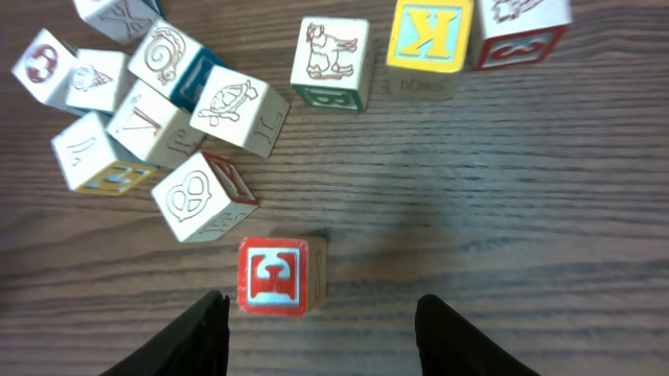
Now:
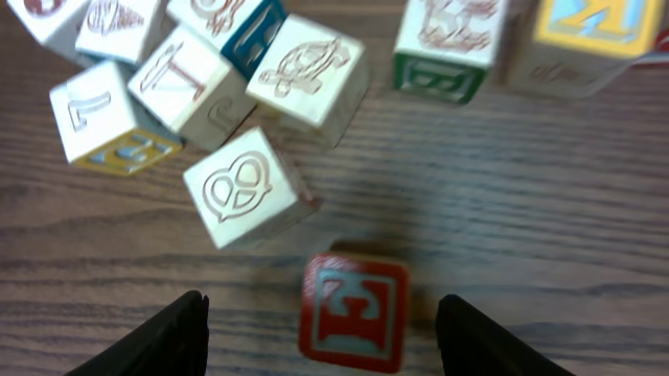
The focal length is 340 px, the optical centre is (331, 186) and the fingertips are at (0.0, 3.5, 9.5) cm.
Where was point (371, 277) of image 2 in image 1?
[283, 250]
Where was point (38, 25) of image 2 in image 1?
[38, 90]
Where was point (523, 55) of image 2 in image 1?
[389, 74]
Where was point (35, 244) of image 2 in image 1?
[57, 255]
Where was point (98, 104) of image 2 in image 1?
[87, 146]
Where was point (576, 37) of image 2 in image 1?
[415, 60]
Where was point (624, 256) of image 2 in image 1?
[485, 217]
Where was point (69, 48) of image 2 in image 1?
[63, 104]
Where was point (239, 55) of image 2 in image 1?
[186, 96]
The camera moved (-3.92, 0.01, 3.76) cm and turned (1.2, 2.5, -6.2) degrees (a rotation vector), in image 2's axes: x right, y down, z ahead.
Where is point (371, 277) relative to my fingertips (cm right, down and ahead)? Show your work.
In image 1: (283, 250)
Lens distortion: small
Without the rotation = (283, 250) rotated by (-1.2, -2.5, 6.2) degrees = (260, 251)
Shift in x = 260 − 371 = -111 px
Pixels from centre = 260 − 331 = -71 px
Depth = (focal length × move right − pixels from centre × move ahead) ÷ shift = (340 × (-3.92) − (-71) × 3.76) ÷ (-111) = (-1332.8 − (-266.96)) ÷ (-111) = -1065.84 ÷ (-111) = 9.6 cm
Right of the camera = (x − centre x) × depth ÷ focal length = (371 − 331) × 9.6 ÷ 340 = 1.1 cm
Down from the camera = (y − centre y) × depth ÷ focal length = (277 − 186) × 9.6 ÷ 340 = 2.6 cm
Offset = (right, down, depth) − fingertips = (1.1, 2.6, 9.6) − (0.0, 3.5, 9.5) = (1.1, -0.9, 0.1) cm
Between the fingers? yes
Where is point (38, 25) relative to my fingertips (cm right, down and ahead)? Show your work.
In image 1: (38, 90)
Lens distortion: small
Without the rotation = (38, 90) rotated by (-1.2, -2.5, 6.2) degrees = (26, 61)
Shift in y = 61 − 25 = 36 px
Pixels from centre = 61 − 186 = -125 px
Depth = (focal length × move down − pixels from centre × move ahead) ÷ shift = (340 × 0.01 − (-125) × 3.76) ÷ 36 = (3.4 − (-470)) ÷ 36 = 473.4 ÷ 36 = 13.1 cm
Right of the camera = (x − centre x) × depth ÷ focal length = (38 − 331) × 13.1 ÷ 340 = -11.3 cm
Down from the camera = (y − centre y) × depth ÷ focal length = (25 − 186) × 13.1 ÷ 340 = -6.2 cm
Offset = (right, down, depth) − fingertips = (-11.3, -6.2, 13.1) − (0.0, 3.5, 9.5) = (-11.3, -9.7, 3.6) cm
Between the fingers? no
